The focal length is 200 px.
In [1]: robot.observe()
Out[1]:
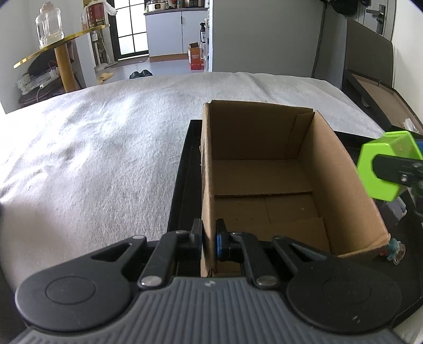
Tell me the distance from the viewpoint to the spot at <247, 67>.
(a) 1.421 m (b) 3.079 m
a
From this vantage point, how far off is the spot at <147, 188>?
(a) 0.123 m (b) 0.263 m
b
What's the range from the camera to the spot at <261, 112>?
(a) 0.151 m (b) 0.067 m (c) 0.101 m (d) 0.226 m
d
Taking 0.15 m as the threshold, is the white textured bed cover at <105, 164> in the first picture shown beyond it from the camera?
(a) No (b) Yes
b
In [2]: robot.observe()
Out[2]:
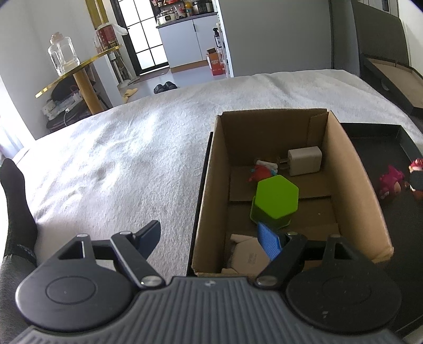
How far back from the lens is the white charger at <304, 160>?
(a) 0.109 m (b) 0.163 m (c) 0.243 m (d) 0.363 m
c
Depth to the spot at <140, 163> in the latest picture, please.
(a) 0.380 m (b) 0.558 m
a
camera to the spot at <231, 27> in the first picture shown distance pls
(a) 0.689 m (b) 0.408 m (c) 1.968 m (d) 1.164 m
d
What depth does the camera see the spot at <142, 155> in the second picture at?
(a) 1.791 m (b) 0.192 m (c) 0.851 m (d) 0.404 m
d
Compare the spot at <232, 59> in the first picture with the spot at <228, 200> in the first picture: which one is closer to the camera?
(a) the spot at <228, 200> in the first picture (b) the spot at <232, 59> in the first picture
a
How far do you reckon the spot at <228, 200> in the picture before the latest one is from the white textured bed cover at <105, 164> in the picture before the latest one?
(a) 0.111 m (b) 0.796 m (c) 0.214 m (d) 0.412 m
c
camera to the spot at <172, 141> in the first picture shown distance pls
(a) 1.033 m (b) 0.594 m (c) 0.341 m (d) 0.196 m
c
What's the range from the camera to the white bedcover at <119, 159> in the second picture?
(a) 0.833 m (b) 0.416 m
b
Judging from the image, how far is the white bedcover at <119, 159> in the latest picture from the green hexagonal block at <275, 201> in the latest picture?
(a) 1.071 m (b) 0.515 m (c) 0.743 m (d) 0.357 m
d
